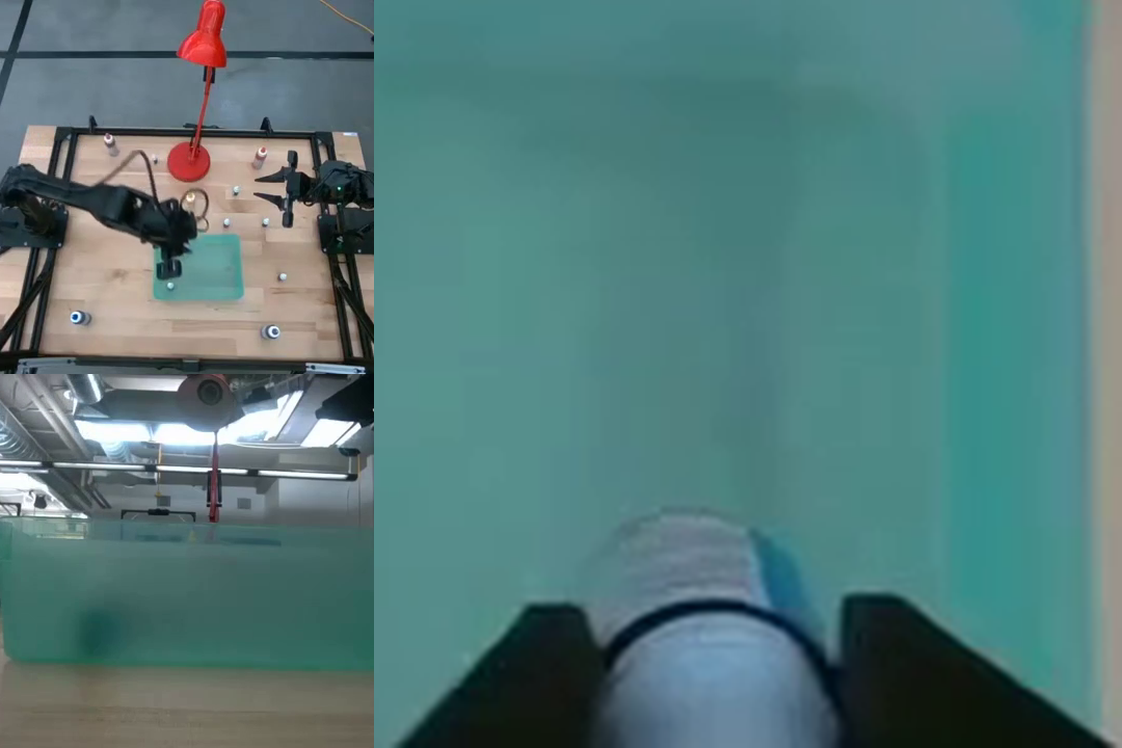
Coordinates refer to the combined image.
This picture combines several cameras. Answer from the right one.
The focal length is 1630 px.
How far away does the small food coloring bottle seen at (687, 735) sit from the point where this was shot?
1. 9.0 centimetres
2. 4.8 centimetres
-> 1.
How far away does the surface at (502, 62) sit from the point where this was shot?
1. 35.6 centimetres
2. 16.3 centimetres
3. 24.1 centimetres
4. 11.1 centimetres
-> 1.
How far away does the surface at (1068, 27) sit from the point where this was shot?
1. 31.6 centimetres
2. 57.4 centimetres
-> 1.
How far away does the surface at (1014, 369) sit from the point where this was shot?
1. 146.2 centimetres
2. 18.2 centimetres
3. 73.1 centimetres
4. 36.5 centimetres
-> 4.
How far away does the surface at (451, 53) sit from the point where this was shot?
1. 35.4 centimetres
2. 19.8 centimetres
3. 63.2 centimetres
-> 1.
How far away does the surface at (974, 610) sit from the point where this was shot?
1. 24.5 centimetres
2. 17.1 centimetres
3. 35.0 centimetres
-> 3.
